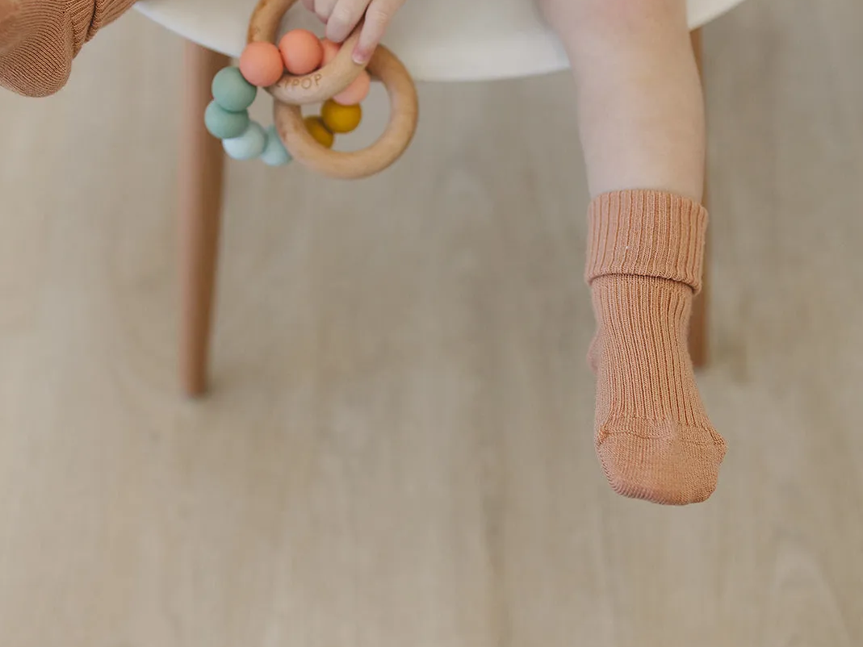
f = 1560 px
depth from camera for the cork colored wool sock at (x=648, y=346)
Around 64.5 centimeters
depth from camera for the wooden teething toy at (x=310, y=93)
Around 67.7 centimeters
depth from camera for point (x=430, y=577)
Around 88.3 centimeters
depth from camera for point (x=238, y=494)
Around 91.2 centimeters
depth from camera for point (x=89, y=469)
Around 91.8 centimeters
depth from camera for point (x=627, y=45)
Around 68.1 centimeters
